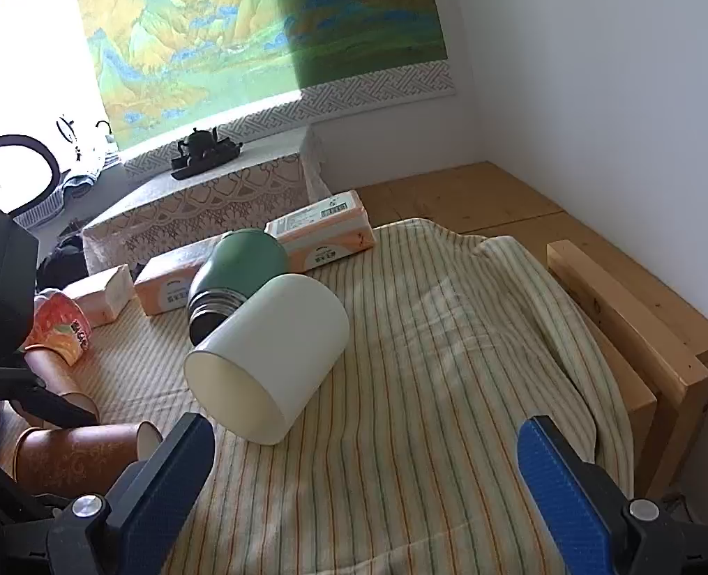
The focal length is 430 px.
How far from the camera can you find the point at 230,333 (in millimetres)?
237

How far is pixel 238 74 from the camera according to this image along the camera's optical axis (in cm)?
157.7

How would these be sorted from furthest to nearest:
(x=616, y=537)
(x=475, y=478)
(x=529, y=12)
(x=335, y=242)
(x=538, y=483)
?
(x=529, y=12) → (x=335, y=242) → (x=475, y=478) → (x=538, y=483) → (x=616, y=537)

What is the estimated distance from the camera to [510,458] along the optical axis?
0.632 ft

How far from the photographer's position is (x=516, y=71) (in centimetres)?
121.8

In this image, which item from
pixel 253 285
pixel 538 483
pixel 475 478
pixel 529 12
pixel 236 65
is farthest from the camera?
pixel 236 65

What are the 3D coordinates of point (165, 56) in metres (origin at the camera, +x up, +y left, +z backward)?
(0.977, 0.797, -1.499)

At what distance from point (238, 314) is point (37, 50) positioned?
2845 millimetres

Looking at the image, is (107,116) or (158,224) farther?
(107,116)

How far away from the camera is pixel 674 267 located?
715 millimetres

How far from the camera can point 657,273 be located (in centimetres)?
79.0

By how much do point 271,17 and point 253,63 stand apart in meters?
0.211

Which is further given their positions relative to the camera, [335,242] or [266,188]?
[266,188]

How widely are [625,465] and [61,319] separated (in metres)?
0.498

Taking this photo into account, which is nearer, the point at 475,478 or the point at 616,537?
the point at 616,537

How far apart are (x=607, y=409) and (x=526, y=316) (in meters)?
0.117

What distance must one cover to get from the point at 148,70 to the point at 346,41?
84.6cm

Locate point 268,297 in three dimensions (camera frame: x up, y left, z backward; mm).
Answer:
(-7, 54, -269)

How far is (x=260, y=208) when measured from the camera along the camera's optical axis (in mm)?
1123

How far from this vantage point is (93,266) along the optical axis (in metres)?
1.156

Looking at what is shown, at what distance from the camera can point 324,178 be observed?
5.979ft

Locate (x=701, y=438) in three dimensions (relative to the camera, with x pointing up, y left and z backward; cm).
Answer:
(-31.9, -74.5, -65.4)

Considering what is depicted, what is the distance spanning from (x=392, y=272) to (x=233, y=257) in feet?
0.468
